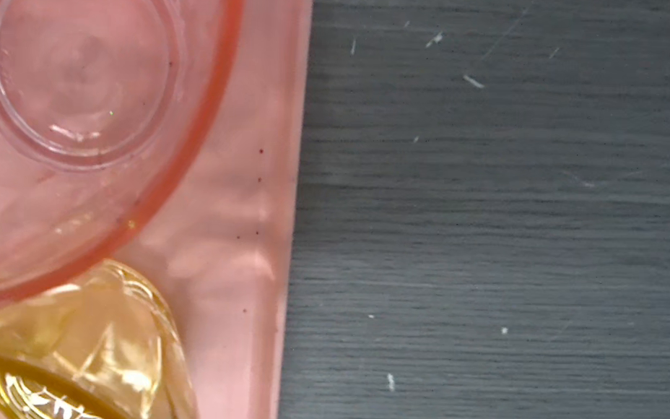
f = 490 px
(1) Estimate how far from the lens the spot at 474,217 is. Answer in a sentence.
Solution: The spot at 474,217 appears at a camera distance of 17.6 cm.
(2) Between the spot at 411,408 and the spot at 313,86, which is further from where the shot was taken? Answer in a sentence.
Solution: Of the pair the spot at 313,86 and the spot at 411,408, the one farther out is the spot at 411,408.
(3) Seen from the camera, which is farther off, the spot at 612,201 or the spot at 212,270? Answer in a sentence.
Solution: Depth comparison of the spot at 612,201 and the spot at 212,270: the farther is the spot at 612,201.
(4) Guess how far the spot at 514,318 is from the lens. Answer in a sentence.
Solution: The spot at 514,318 has a depth from the camera of 18.6 cm.
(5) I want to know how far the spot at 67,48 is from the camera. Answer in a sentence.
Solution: In camera coordinates, the spot at 67,48 has a depth of 13.2 cm.
